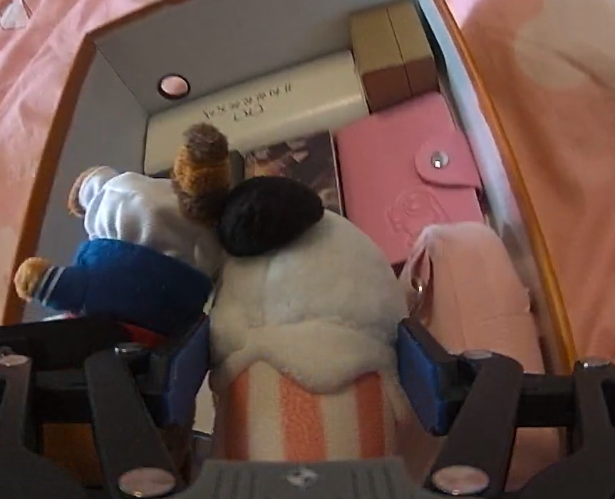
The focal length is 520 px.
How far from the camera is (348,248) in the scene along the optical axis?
0.457ft

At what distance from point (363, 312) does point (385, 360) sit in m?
0.013

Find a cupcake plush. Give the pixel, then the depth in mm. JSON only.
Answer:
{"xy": [306, 312], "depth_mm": 130}

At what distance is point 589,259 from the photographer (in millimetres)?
245

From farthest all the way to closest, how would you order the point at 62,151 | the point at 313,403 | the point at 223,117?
the point at 223,117 > the point at 62,151 > the point at 313,403

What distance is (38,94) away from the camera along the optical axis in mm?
431

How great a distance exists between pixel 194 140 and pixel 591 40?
225 millimetres

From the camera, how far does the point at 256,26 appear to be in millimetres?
321

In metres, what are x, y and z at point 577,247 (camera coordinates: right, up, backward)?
(0.138, -0.001, -0.250)

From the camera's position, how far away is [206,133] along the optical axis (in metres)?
0.149

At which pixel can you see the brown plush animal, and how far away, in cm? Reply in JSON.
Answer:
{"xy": [144, 270], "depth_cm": 15.4}

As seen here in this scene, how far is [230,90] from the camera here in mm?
360

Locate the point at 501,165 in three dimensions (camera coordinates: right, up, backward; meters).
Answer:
(0.072, 0.030, -0.188)

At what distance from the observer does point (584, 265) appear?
0.805 ft

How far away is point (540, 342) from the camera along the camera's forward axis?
170 mm

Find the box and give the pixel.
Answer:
[485,92]

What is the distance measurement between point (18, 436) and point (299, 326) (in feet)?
0.251

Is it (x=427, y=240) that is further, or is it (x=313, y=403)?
(x=427, y=240)

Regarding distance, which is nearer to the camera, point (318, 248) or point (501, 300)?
point (318, 248)

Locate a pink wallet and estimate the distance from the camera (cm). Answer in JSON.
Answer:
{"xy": [406, 169], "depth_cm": 29.1}
